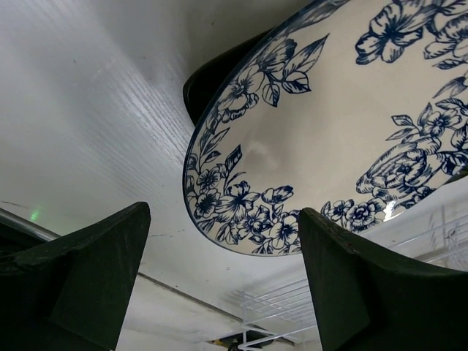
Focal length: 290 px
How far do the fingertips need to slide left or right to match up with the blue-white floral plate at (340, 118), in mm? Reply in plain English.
Seen from the wrist camera, the blue-white floral plate at (340, 118) is offset from the fingertips by 72 mm to the right.
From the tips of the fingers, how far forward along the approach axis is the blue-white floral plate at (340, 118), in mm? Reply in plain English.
Ignoring sideways offset, the blue-white floral plate at (340, 118) is ahead of the fingertips along the tool axis by 60 mm.
